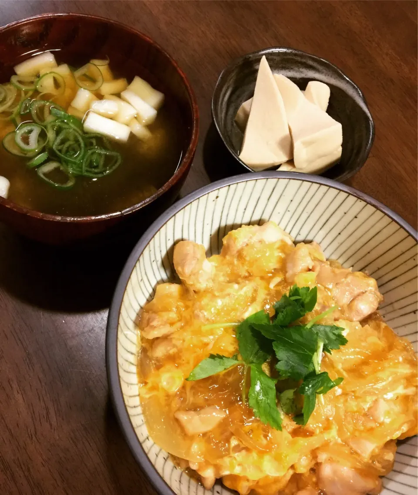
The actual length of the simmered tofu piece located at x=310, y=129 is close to 60 mm.
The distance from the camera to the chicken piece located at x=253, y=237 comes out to 330 mm.
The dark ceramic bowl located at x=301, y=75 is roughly 99 mm across.
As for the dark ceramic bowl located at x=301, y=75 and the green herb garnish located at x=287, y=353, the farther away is the dark ceramic bowl.
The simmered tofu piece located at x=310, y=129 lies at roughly 376 mm from the camera.
